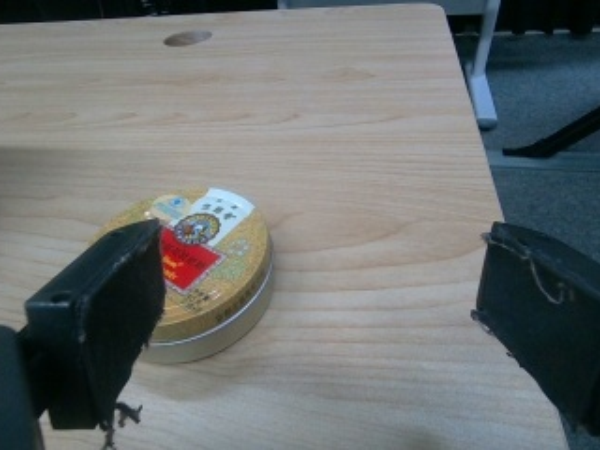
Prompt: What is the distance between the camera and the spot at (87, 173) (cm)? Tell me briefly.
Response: Approximately 23.2 cm.

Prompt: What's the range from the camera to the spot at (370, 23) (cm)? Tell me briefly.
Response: Close to 39.6 cm.

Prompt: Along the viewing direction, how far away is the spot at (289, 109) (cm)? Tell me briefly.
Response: 27.5 cm from the camera.

